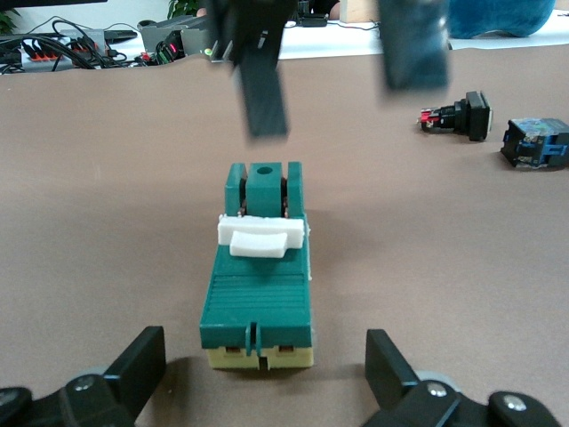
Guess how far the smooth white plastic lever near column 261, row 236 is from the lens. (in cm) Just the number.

16

